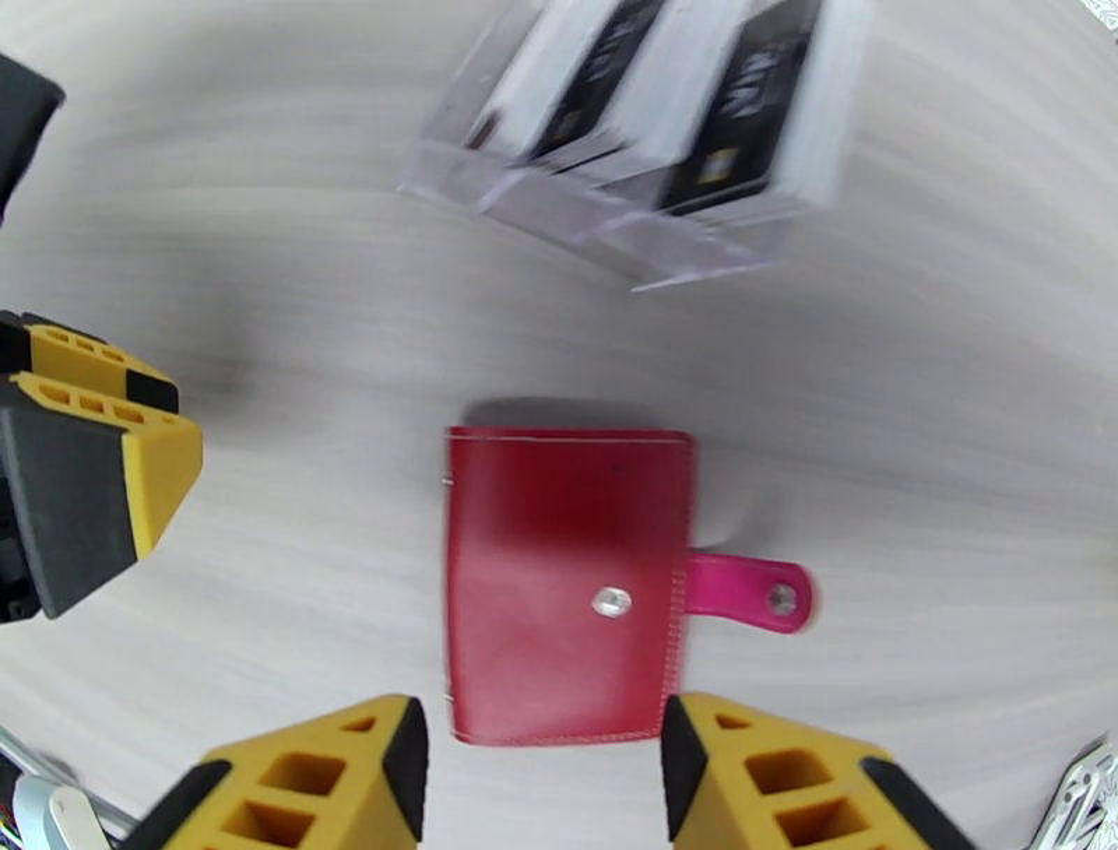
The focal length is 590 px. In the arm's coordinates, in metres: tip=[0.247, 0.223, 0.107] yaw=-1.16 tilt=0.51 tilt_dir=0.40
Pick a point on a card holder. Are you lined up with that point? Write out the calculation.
Card holder: pixel (568, 586)
Going straight down, the gripper lands at: (560, 607)
Error right in the picture ≈ 0.003 m
Error up in the picture ≈ 0.006 m
Picture right, in the arm's axes = (cos(yaw), sin(yaw)) = (cos(-1.16), sin(-1.16)) = (0.399, -0.917)
Picture up, in the arm's axes = (-sin(yaw), cos(yaw)) = (0.917, 0.399)
Move = error right × picture right + error up × picture up = 0.003 × (0.399, -0.917) + 0.006 × (0.917, 0.399) = (0.007, 0.000) m
Target = tip + move = (0.247, 0.223) + (0.007, 0.000) = (0.254, 0.223) m
Distance to move = √(0.007² + 0.000²) = 0.007 m
Lined up (within 0.02 m)? 0.007 < 0.02, so yes
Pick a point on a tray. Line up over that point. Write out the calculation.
Tray: pixel (656, 246)
Going straight down, the gripper lands at: (560, 607)
Error right in the picture ≈ 0.034 m
Error up in the picture ≈ 0.116 m
Picture right, in the arm's axes = (cos(yaw), sin(yaw)) = (cos(-1.16), sin(-1.16)) = (0.399, -0.917)
Picture up, in the arm's axes = (-sin(yaw), cos(yaw)) = (0.917, 0.399)
Move = error right × picture right + error up × picture up = 0.034 × (0.399, -0.917) + 0.116 × (0.917, 0.399) = (0.120, 0.015) m
Target = tip + move = (0.247, 0.223) + (0.120, 0.015) = (0.367, 0.238) m
Distance to move = √(0.120² + 0.015²) = 0.121 m
Lined up before the move (within 0.02 m)? 0.121 ≥ 0.02, so no
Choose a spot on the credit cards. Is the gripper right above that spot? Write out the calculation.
Credit cards: pixel (741, 97)
Going straight down, the gripper lands at: (560, 607)
Error right in the picture ≈ 0.047 m
Error up in the picture ≈ 0.135 m
Picture right, in the arm's axes = (cos(yaw), sin(yaw)) = (cos(-1.16), sin(-1.16)) = (0.399, -0.917)
Picture up, in the arm's axes = (-sin(yaw), cos(yaw)) = (0.917, 0.399)
Move = error right × picture right + error up × picture up = 0.047 × (0.399, -0.917) + 0.135 × (0.917, 0.399) = (0.143, 0.011) m
Target = tip + move = (0.247, 0.223) + (0.143, 0.011) = (0.390, 0.234) m
Distance to move = √(0.143² + 0.011²) = 0.143 m
Lined up (within 0.02 m)? 0.143 ≥ 0.02, so no
